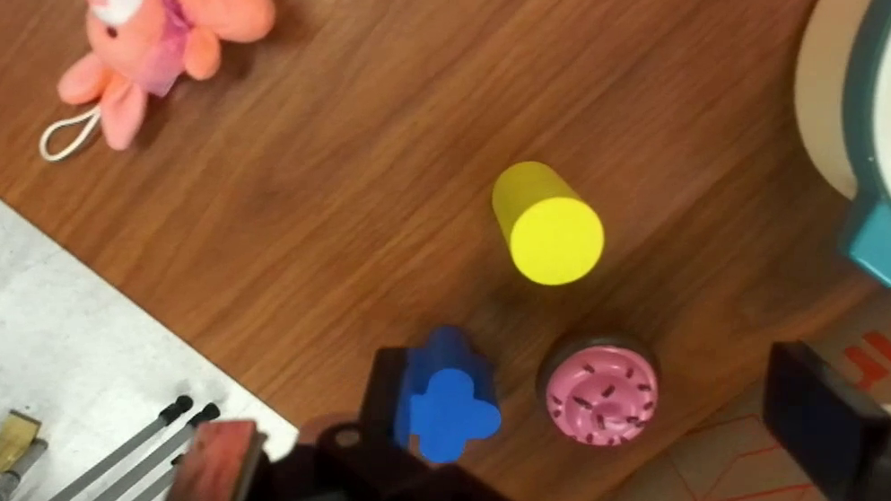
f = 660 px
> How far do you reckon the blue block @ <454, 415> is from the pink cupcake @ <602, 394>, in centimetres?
The distance is about 5.7 cm.
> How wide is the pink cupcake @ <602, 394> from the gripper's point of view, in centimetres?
Roughly 4.6 cm.
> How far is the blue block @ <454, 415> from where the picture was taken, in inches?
10.1 in or so.
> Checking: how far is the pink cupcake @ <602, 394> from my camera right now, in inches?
Around 9.7 in.
